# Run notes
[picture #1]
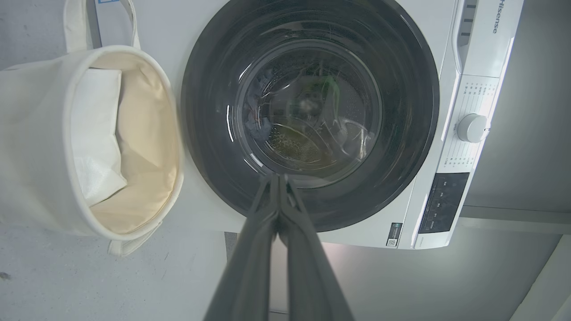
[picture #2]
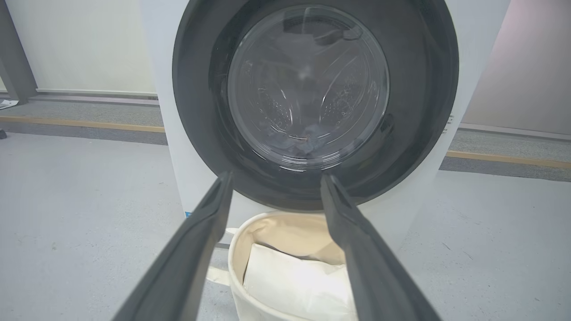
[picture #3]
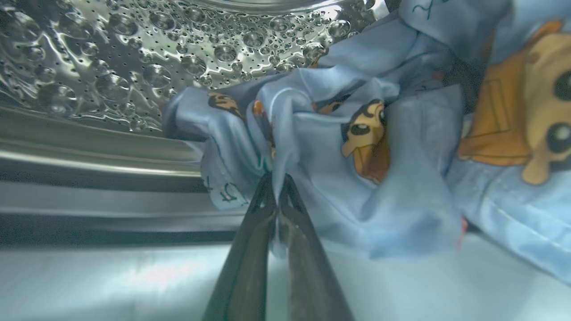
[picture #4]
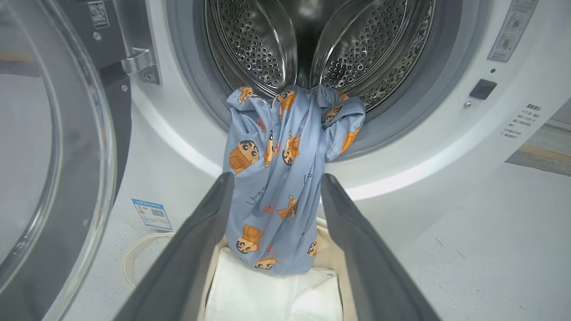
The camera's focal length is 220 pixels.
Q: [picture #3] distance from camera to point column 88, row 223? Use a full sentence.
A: Seen from the camera, point column 88, row 223 lies at a depth of 11.5cm.
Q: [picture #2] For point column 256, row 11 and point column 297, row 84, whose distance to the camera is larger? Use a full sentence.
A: Checking point column 256, row 11 against point column 297, row 84, the farther from the camera turns out to be point column 297, row 84.
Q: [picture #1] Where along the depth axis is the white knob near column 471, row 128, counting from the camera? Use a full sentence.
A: The distance from the camera to the white knob near column 471, row 128 is 43.6cm.
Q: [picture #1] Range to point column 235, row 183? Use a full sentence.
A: In camera coordinates, point column 235, row 183 has a depth of 47.8cm.
